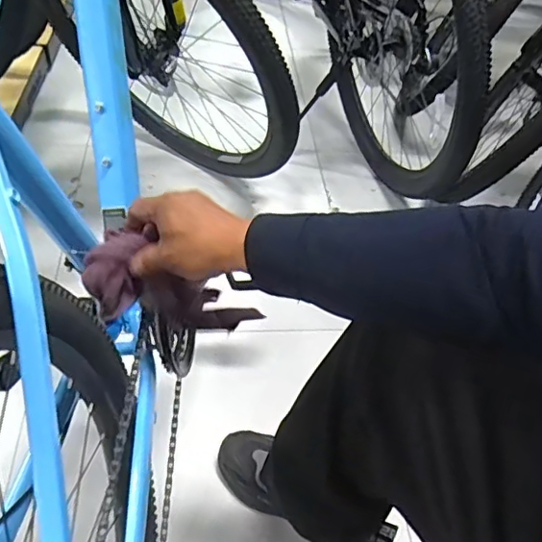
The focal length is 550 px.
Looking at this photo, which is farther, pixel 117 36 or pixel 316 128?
pixel 316 128

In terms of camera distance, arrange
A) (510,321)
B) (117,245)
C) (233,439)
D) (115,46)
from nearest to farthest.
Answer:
(510,321) → (117,245) → (115,46) → (233,439)

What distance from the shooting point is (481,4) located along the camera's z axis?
85.5 cm

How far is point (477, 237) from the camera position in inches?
15.51

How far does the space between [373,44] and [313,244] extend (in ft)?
2.661

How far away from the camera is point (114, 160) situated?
66.4 cm

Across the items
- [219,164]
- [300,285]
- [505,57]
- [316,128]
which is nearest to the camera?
[300,285]

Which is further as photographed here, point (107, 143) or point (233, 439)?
point (233, 439)

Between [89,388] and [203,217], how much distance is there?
0.738 feet

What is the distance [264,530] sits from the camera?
816 mm

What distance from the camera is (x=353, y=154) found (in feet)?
4.758

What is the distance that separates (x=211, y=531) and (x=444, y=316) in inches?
21.83

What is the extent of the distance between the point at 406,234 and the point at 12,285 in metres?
0.290

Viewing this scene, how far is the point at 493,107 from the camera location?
1.268 metres

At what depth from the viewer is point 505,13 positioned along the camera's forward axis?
127.2 centimetres

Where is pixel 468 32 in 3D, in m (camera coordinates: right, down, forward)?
(0.319, -0.385, 0.895)

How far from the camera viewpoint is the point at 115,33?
2.143 ft

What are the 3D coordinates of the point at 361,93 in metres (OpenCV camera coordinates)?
(0.233, -0.454, 1.421)

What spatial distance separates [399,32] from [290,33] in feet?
2.755

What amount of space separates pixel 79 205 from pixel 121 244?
78.7 centimetres

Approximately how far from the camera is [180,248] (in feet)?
1.641

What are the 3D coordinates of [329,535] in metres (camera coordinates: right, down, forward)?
(0.078, 0.353, 0.740)

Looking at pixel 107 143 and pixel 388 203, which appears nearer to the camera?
pixel 107 143
